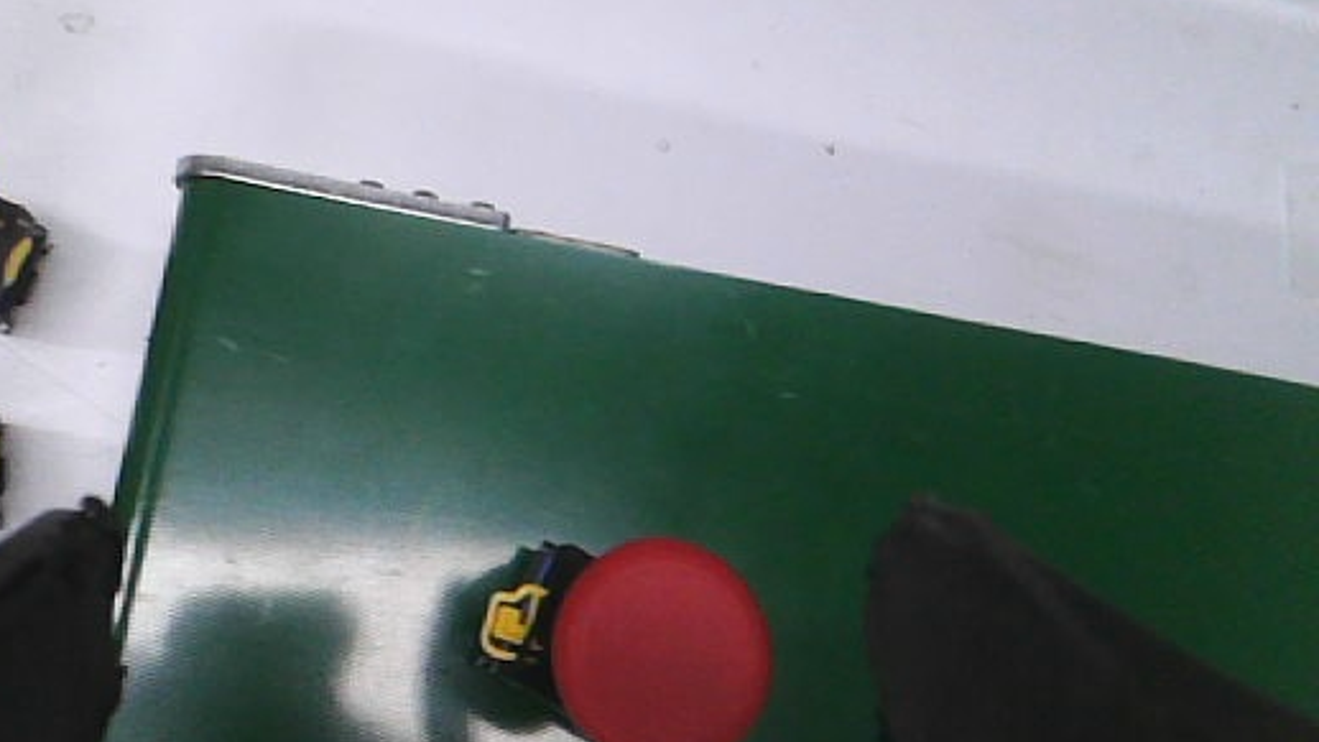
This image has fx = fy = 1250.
(1) How wide is the red button at (664,646) from the gripper's point of view?
Solution: About 35 mm
(2) depth of the red button at (664,646)
Solution: About 196 mm
